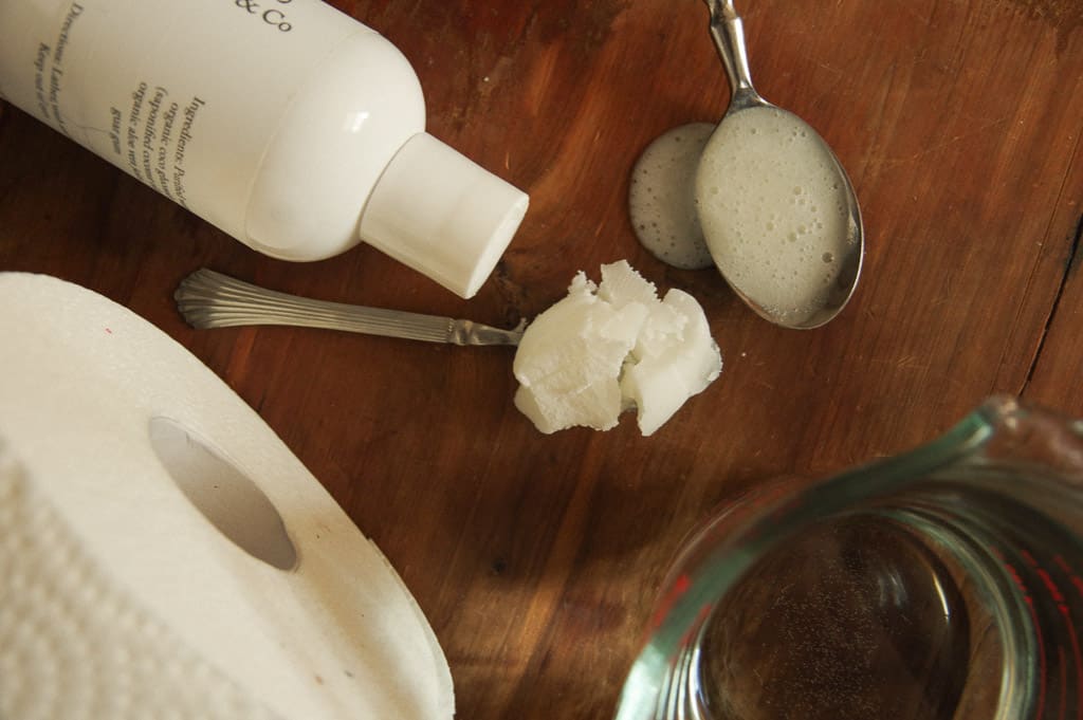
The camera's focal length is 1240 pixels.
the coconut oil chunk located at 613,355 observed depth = 11.4 inches
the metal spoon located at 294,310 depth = 12.2 inches
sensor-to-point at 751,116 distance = 11.8 inches
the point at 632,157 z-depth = 12.2 inches
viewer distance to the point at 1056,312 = 12.2 inches
